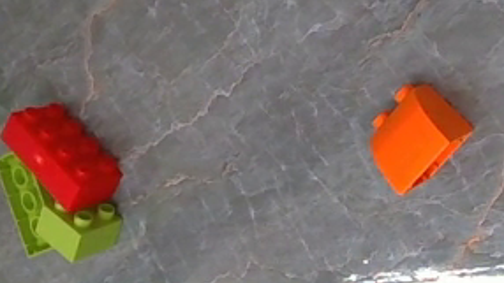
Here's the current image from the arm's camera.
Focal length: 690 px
* **the red lego measured width:** 36 mm
* **the red lego len:** 67 mm
* **the red lego camera range:** 366 mm
